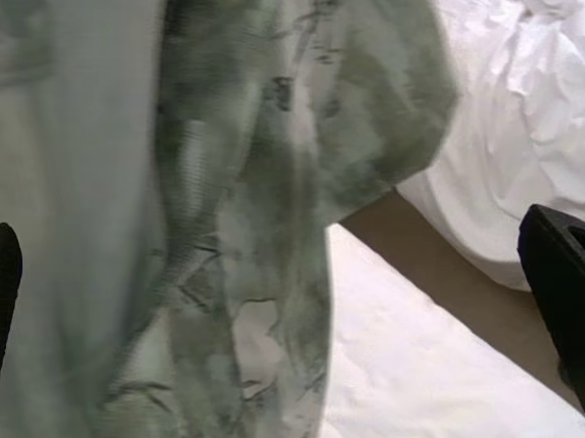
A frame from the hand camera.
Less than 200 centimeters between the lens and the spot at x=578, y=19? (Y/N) Y.
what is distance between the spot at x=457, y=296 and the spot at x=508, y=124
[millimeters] 320 millimeters.
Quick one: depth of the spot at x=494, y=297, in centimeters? 130.3 centimeters.
